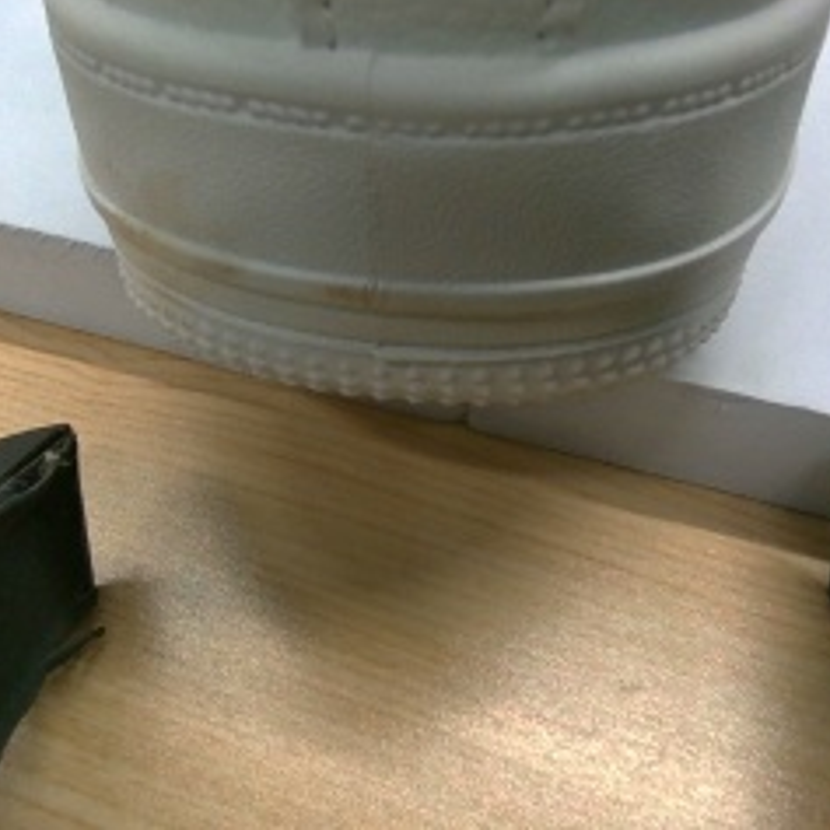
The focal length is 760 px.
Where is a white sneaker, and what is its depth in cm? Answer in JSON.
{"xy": [432, 183], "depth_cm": 6.0}
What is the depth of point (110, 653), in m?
0.092
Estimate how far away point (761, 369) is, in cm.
9.8
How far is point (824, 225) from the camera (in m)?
0.117
